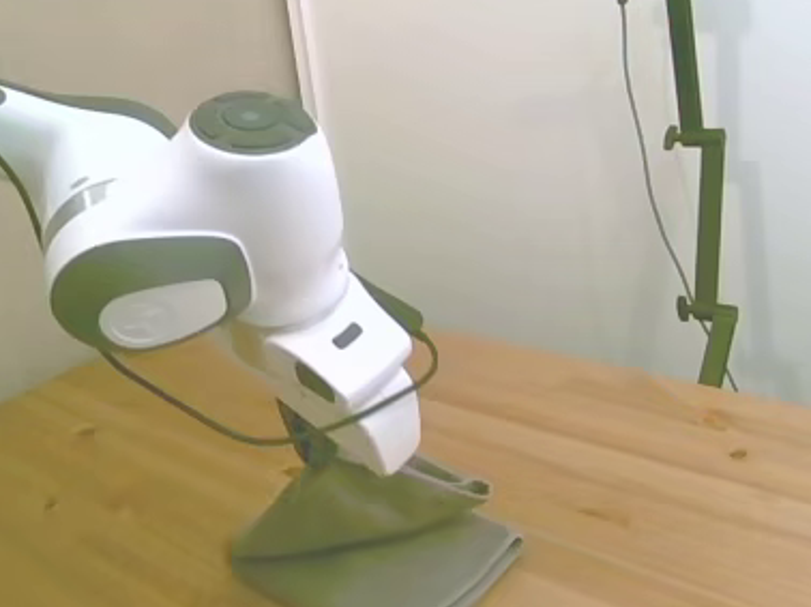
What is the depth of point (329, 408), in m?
0.58
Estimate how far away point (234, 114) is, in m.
0.47
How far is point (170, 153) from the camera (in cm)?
47.0
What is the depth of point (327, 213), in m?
0.50
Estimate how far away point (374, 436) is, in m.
0.54
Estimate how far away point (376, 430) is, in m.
0.54
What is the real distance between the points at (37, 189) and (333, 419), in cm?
25.1
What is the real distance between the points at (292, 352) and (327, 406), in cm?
7.2
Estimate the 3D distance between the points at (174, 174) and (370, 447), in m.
0.23
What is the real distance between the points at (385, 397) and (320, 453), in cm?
15.6
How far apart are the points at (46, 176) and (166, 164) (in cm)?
10.8
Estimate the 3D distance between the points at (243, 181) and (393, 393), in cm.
18.3
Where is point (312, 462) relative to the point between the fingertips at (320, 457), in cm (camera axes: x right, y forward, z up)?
-0.6, -1.4, 0.1
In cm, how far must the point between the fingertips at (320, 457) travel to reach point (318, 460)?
2.3
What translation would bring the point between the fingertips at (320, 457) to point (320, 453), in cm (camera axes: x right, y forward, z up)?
0.2, -2.7, 1.2
